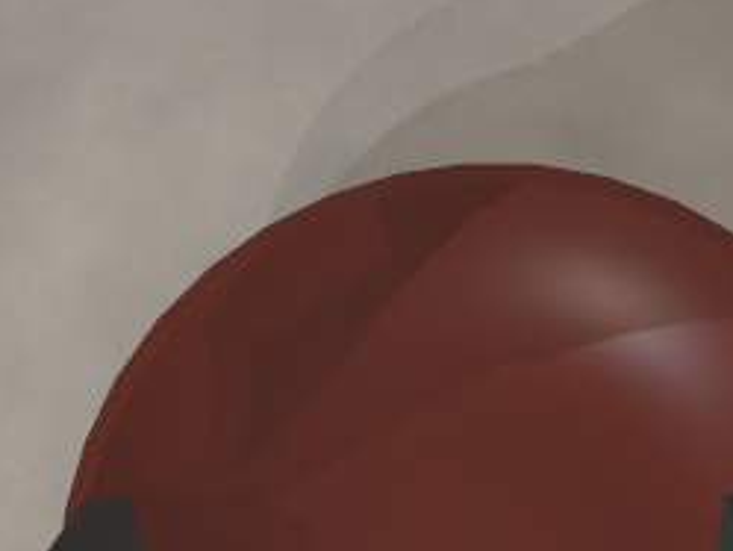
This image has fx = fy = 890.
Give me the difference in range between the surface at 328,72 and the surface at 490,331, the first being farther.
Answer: roughly 0.030 m
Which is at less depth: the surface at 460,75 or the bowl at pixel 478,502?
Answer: the bowl at pixel 478,502
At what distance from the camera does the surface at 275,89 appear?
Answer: roughly 0.164 m
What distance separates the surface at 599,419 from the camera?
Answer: roughly 0.129 m
